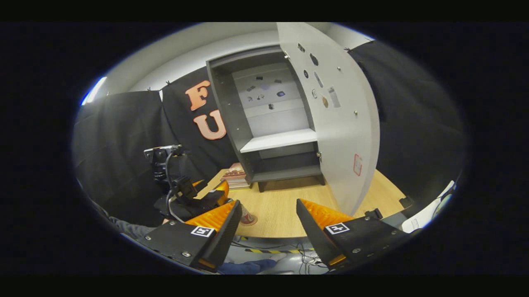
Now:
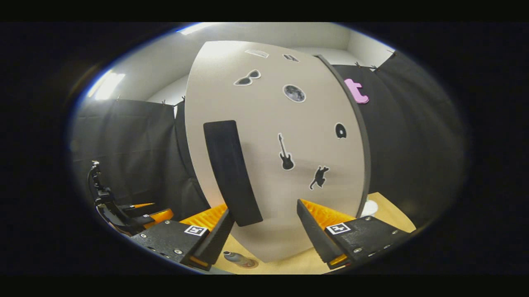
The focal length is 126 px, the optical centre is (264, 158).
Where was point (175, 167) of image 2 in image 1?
[170, 143]
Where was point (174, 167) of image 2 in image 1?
[168, 143]
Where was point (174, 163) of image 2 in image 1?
[168, 140]
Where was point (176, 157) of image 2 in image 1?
[170, 134]
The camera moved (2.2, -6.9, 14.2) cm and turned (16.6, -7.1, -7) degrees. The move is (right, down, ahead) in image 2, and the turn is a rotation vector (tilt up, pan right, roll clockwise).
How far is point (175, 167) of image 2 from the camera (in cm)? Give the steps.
Match in image 1: (170, 143)
Lens distortion: too large to triangulate
Depth ~ 85.5 cm
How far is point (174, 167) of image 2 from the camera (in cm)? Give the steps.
Match in image 1: (168, 143)
Lens distortion: too large to triangulate
Depth ~ 85.1 cm
